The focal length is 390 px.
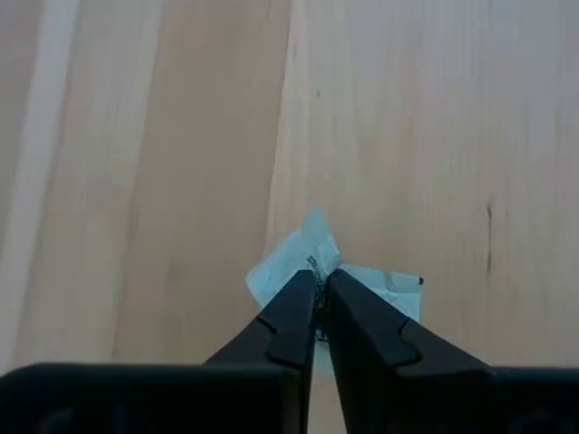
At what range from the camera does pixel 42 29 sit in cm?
15.7

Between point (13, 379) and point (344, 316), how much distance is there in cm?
6.2

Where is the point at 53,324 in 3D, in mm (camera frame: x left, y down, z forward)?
(87, 40, 142)

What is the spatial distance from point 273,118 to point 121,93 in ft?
0.200

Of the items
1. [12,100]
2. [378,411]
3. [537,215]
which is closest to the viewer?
[378,411]

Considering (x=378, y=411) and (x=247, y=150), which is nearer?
(x=378, y=411)

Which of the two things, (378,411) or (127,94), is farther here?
(127,94)

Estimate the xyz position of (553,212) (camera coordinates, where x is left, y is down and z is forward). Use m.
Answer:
(-0.090, -0.001, 0.133)

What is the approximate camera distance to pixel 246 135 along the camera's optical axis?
0.474ft

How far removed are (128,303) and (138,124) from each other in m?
0.067

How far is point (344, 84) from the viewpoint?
14.4cm

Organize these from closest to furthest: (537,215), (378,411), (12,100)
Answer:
(378,411) → (537,215) → (12,100)

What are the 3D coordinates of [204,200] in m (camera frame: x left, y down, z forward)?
(0.031, -0.006, 0.143)

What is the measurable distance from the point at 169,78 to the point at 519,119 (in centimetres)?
12.9

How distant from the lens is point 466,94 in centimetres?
14.0

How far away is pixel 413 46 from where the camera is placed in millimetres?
143

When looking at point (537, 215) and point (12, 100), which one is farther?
point (12, 100)

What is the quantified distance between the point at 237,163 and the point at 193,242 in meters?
0.033

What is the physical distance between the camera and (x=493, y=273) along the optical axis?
0.132 m

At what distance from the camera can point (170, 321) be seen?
138 mm

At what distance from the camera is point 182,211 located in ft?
0.469

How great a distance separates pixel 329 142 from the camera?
0.142m

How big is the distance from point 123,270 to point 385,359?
0.111 m
